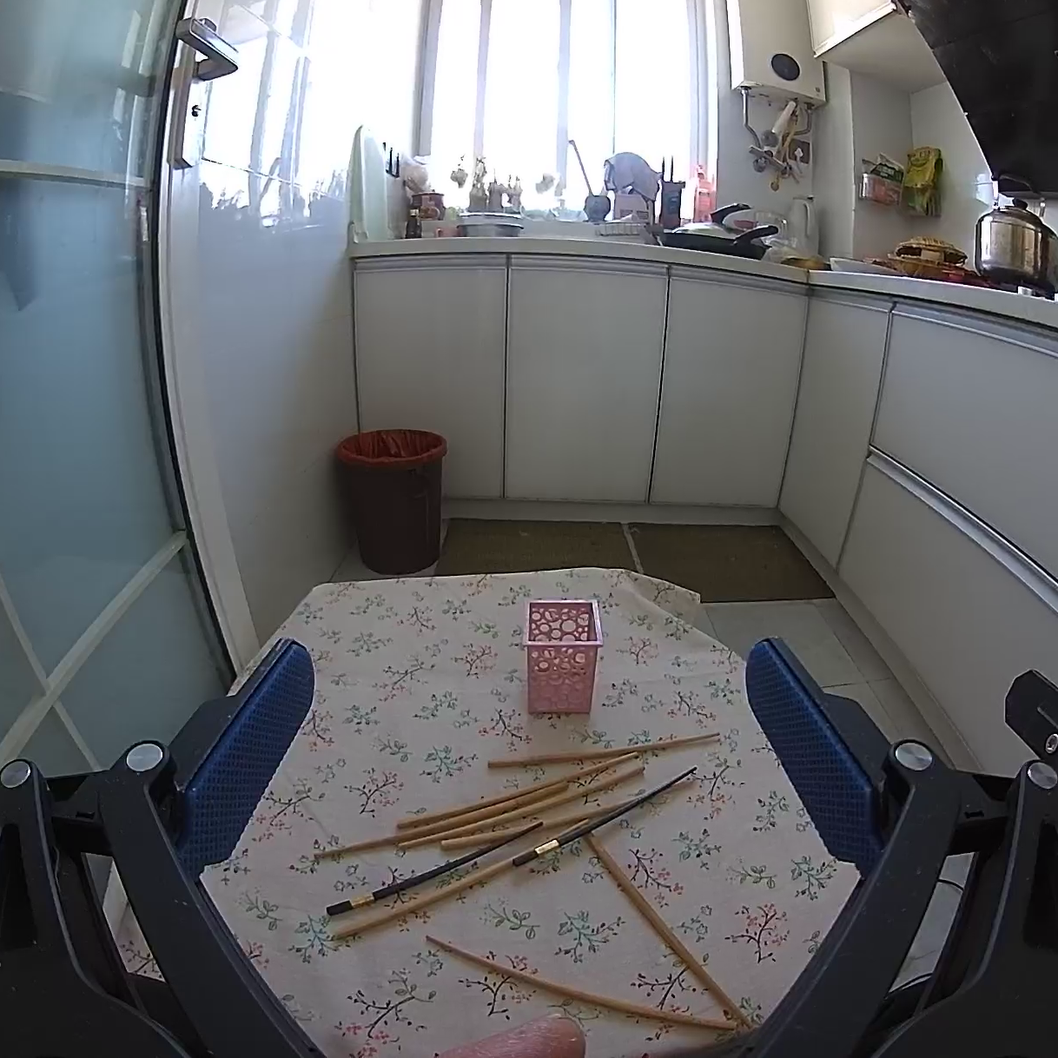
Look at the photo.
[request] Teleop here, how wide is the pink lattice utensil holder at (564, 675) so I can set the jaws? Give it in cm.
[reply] Approximately 6.9 centimetres
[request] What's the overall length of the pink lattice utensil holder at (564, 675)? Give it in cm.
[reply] Approximately 12.2 centimetres
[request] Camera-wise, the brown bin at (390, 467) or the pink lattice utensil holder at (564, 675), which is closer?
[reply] The pink lattice utensil holder
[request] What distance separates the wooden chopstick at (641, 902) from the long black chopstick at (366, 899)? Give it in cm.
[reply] Approximately 21.8 centimetres
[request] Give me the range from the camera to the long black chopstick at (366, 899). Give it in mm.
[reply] Approximately 320 millimetres
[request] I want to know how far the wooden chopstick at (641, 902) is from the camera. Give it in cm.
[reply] Approximately 32.9 centimetres
